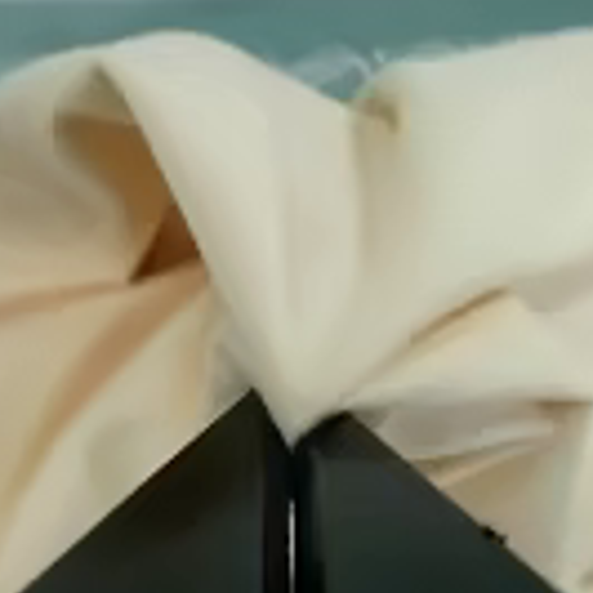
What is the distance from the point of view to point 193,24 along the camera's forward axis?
0.27 m

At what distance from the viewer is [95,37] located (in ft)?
0.83

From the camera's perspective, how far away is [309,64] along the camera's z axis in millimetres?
287

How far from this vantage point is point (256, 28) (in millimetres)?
277

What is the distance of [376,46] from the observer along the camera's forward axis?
0.979 ft

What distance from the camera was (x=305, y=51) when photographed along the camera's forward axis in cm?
28.6

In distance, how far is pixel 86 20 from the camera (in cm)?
25.1

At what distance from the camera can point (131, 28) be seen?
0.26 m
